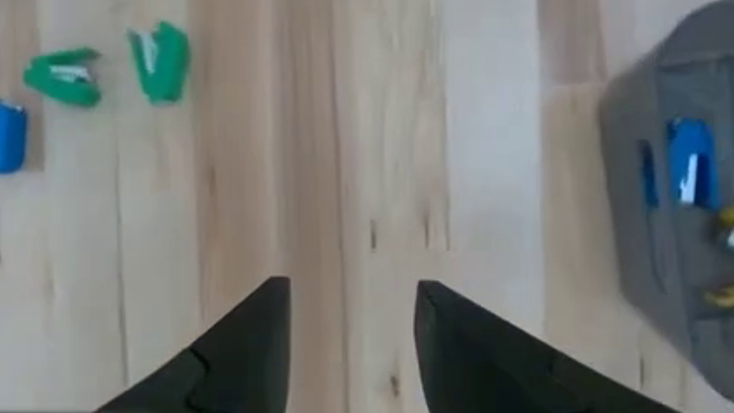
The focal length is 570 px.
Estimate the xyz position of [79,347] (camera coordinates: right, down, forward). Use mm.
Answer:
(-162, 80, 302)

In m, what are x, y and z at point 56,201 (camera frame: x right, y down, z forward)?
(-0.173, -0.003, 0.299)

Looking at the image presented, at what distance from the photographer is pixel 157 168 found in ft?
0.969

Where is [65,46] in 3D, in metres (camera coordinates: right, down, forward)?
(-0.166, -0.089, 0.295)

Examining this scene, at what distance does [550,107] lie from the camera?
0.284m

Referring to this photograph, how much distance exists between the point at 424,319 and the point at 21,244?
0.940 ft

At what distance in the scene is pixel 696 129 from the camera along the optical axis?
10.40 inches

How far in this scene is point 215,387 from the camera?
2.47 inches

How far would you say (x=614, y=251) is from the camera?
285 mm

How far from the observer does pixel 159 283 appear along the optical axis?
29.8cm

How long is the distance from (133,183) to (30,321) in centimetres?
10.2

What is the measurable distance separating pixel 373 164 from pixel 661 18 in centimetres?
14.9

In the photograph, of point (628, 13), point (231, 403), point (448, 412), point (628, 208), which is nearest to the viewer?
point (231, 403)

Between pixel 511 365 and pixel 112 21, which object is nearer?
pixel 511 365

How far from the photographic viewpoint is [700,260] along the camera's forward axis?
0.922 feet

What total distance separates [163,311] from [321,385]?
0.310 ft

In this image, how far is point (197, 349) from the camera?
7.3 cm

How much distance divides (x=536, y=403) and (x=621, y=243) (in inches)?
9.05

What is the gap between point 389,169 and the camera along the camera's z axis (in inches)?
11.38

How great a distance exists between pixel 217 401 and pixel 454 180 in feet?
0.780

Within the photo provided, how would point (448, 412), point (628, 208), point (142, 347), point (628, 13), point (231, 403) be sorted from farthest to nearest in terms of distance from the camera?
point (142, 347), point (628, 13), point (628, 208), point (448, 412), point (231, 403)

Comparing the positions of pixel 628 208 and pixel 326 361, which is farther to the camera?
pixel 326 361

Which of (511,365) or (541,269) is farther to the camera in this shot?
(541,269)
